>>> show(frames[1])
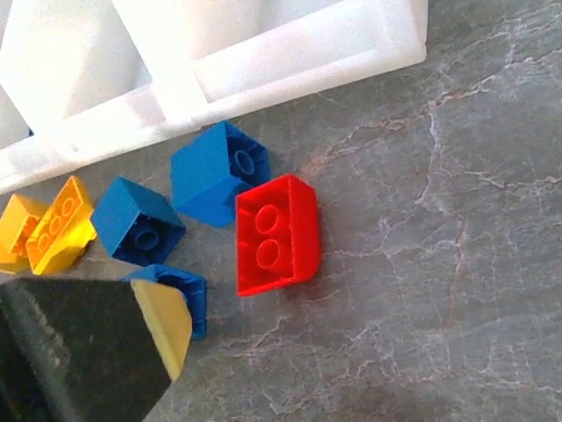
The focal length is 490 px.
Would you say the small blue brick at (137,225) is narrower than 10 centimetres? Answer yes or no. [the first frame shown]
Yes

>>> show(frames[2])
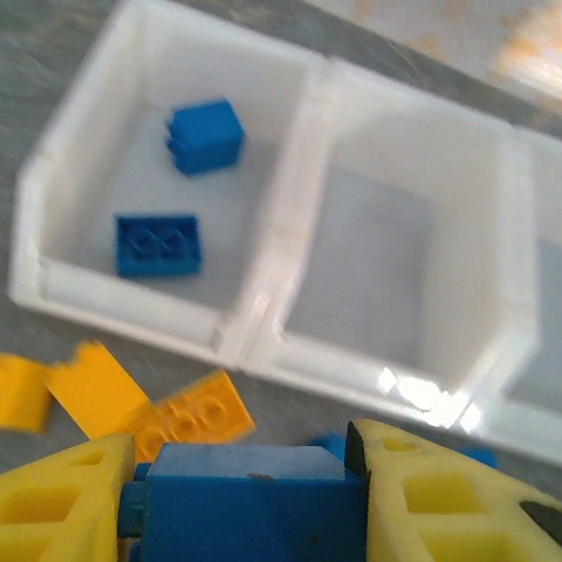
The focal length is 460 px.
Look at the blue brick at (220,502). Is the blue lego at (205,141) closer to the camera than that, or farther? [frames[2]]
Farther

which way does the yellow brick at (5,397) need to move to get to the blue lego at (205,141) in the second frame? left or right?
Right

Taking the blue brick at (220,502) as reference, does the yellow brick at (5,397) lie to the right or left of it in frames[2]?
Left

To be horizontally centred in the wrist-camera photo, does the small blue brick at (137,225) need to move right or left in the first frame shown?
Right

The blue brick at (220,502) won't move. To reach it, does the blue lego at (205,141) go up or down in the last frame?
Down

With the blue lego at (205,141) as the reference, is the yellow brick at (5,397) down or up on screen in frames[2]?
Down

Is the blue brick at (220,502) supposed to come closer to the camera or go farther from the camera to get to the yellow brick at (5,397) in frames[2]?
Farther

